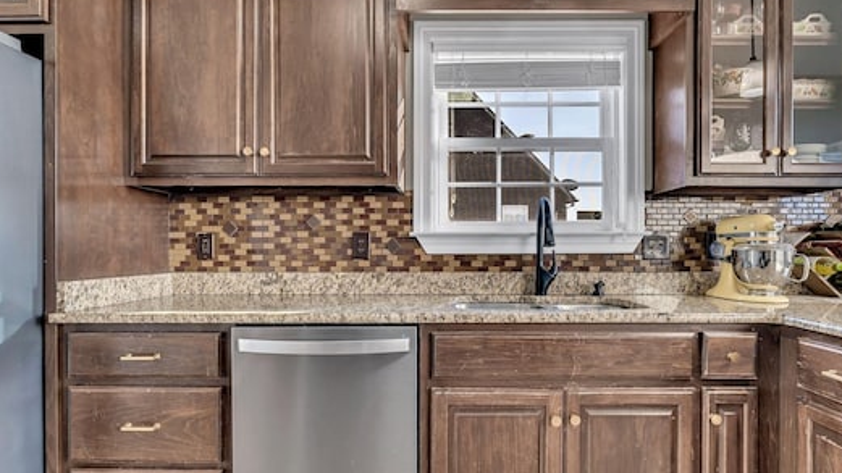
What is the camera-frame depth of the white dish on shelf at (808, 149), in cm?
219.1
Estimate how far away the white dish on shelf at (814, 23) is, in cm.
218.0
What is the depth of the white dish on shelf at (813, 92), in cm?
218.4
